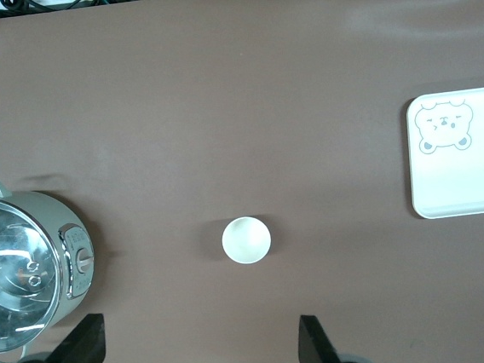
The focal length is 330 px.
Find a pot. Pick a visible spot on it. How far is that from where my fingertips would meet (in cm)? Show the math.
Where the fingertips would meet: at (201, 333), depth ≈ 16.4 cm
Pot: at (20, 249), depth ≈ 54.5 cm
Ahead = object depth − fingertip depth = 54.5 − 16.4 = 38.1 cm
Right of the fingertips ≈ -32.6 cm
Down from the fingertips ≈ 0.6 cm
Straight-line distance = √(ahead² + right² + down²) = √(38.1² + (-32.6)² + 0.6²) = 50.1 cm
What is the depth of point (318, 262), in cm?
61.7
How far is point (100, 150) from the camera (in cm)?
61.0
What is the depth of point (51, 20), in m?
0.592
